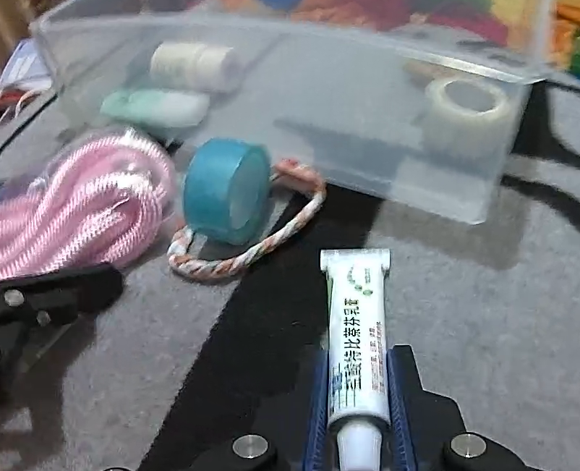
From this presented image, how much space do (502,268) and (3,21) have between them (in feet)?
6.192

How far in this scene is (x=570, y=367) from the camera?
12.1cm

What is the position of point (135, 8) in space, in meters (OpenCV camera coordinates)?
(-0.110, -0.154, 0.266)

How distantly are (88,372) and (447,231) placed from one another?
5.78 inches

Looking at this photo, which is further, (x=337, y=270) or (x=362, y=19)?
(x=362, y=19)

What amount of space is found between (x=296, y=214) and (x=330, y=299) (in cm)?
5.3

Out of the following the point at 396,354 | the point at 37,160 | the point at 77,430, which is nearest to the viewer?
the point at 396,354

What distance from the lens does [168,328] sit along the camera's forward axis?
6.12 inches

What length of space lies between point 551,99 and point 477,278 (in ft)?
0.474

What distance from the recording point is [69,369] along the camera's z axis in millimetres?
149

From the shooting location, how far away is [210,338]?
5.91 inches

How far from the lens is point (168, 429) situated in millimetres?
130

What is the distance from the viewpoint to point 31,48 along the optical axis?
826mm

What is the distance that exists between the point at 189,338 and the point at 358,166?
9.3 cm

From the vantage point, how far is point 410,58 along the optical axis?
0.421 ft

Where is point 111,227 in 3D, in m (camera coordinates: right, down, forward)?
(-0.072, -0.004, 0.169)

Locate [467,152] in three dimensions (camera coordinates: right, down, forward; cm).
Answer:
(6.1, -3.0, 14.5)

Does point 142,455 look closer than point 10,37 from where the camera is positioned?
Yes

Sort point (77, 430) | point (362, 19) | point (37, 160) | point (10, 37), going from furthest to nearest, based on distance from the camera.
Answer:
point (10, 37)
point (362, 19)
point (37, 160)
point (77, 430)

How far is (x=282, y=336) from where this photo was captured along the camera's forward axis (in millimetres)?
147

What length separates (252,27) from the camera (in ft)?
0.485

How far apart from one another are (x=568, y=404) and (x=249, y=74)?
0.164 metres

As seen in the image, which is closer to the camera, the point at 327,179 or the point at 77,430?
the point at 77,430
